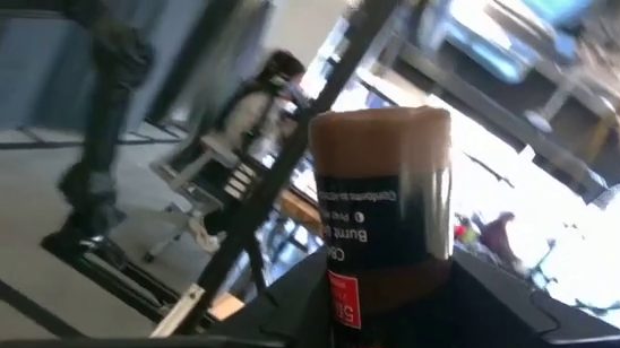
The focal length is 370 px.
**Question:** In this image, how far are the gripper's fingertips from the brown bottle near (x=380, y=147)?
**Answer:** The gap is 0.045 m.

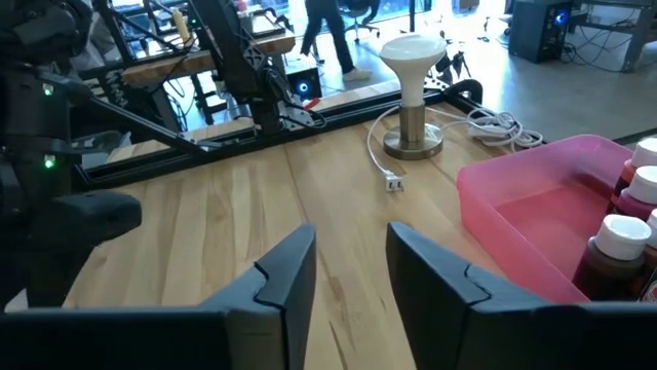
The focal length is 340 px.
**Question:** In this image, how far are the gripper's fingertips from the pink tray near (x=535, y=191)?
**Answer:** The gap is 0.393 m.

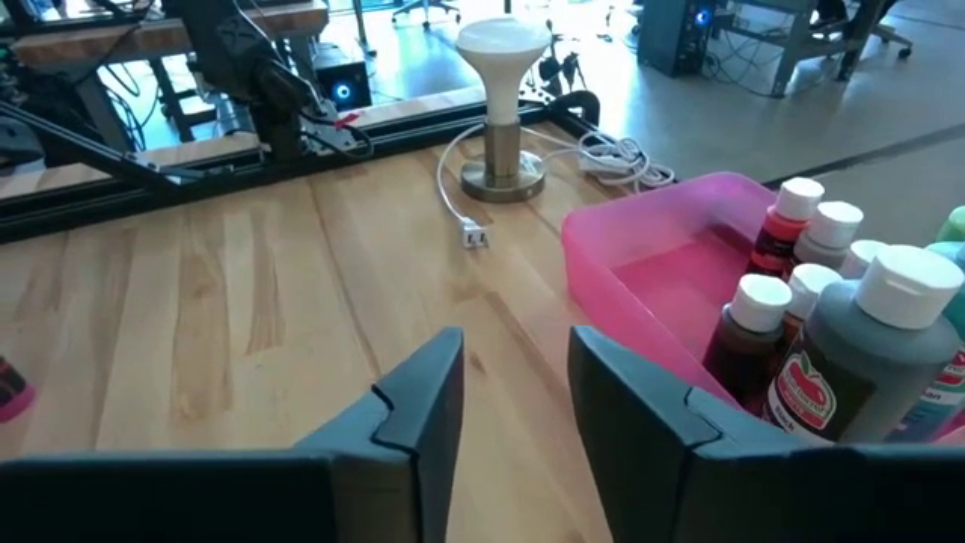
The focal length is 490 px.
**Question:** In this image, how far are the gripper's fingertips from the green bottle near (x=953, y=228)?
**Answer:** The gap is 0.281 m.

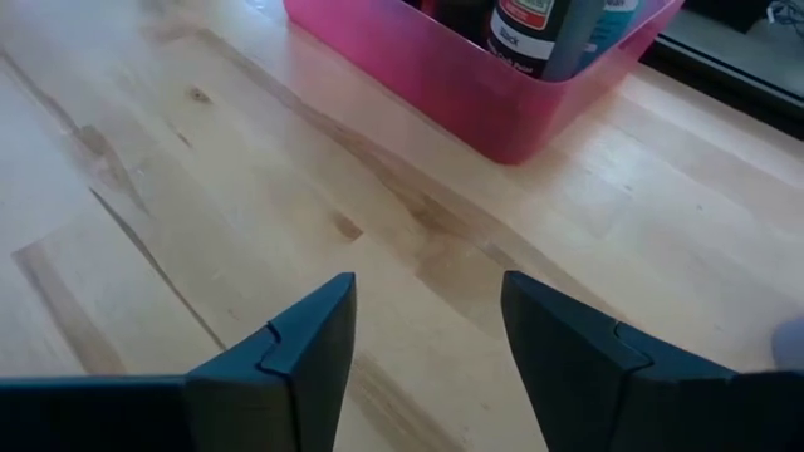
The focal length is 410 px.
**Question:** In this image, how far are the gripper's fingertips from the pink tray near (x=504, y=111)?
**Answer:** The gap is 0.143 m.

